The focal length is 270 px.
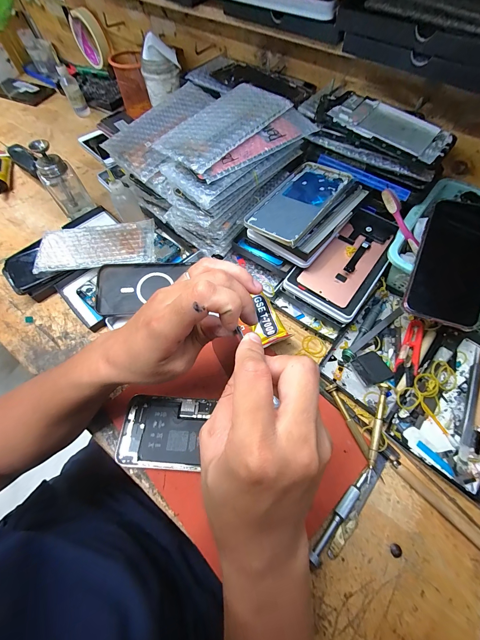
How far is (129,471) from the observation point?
30.3 centimetres

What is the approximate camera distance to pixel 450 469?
29.0 centimetres

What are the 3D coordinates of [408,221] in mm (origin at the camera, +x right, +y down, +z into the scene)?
(226, -132, 362)

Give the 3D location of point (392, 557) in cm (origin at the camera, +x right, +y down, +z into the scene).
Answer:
(14.8, 23.2, 26.3)

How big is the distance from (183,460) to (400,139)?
17.90 inches

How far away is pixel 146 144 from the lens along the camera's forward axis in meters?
0.369

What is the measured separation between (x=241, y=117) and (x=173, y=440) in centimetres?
40.3

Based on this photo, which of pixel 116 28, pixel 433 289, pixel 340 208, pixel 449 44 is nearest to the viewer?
pixel 449 44

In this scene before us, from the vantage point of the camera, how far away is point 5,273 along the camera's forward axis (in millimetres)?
399

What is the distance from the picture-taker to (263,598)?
0.159 m

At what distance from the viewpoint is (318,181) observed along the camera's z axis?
1.250 ft

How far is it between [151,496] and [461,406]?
1.212 ft

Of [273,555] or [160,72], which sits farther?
[160,72]

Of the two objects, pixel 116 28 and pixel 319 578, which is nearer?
pixel 319 578

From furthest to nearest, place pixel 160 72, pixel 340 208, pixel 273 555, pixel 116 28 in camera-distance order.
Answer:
pixel 116 28 > pixel 160 72 > pixel 340 208 > pixel 273 555

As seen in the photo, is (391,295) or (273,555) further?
(391,295)

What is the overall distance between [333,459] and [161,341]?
0.784 ft

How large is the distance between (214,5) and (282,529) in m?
0.586

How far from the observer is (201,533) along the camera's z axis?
0.275 m

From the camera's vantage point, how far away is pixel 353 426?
1.003 feet

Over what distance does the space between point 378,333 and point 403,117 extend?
0.277m

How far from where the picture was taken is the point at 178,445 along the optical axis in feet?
0.999

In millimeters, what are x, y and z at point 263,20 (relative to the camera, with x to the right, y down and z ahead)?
(29, -372, 335)
